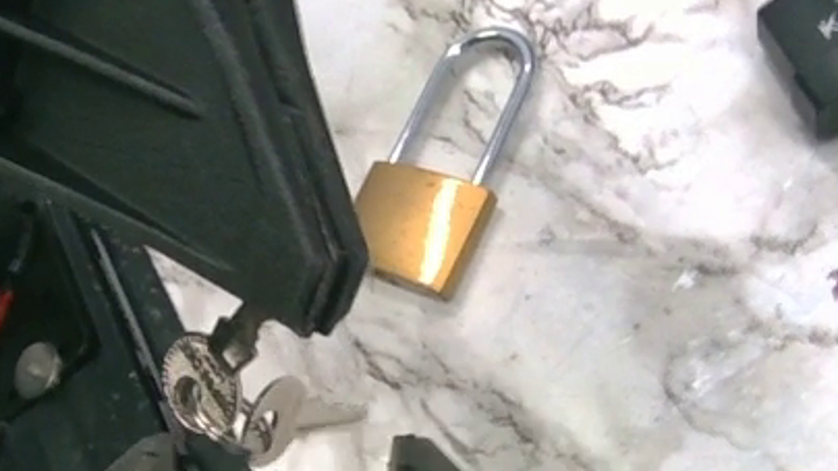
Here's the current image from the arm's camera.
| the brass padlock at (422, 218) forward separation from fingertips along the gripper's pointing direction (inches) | 6.3 |
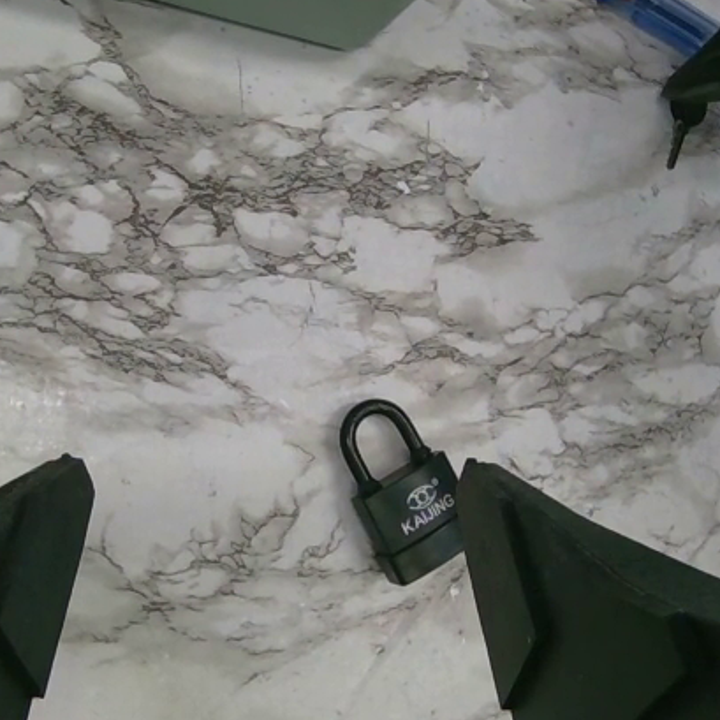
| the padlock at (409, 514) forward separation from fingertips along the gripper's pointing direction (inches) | 3.5 |
